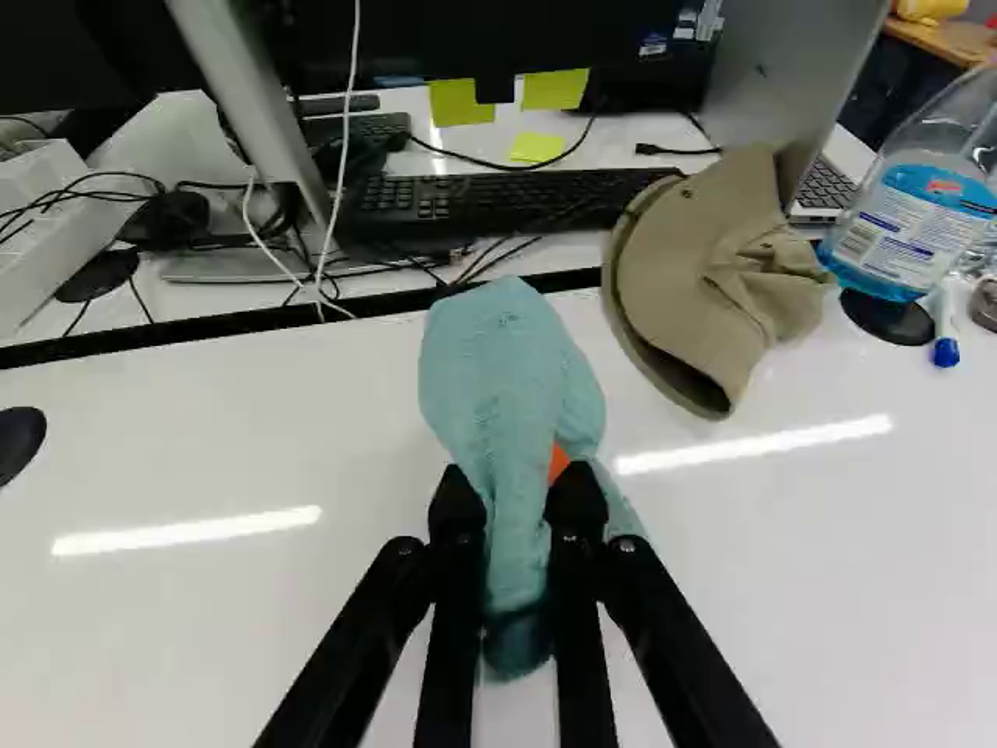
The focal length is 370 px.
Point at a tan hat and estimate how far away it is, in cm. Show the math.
Position in the image: (711, 281)
Edge pixels: (617, 335), (808, 242)
Span in the image = sqrt((808 - 617)^2 + (335 - 242)^2) = 212 px
Real span ≈ 21.8 cm
Depth = focal length * real span / span in the image = 370 * 21.8 / 212 = 38.0 cm
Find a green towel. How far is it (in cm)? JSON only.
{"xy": [507, 382], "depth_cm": 12.3}
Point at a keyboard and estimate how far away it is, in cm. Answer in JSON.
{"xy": [461, 206], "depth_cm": 41.8}
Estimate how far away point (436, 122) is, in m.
0.44
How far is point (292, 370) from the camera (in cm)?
32.8
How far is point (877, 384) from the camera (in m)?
0.32
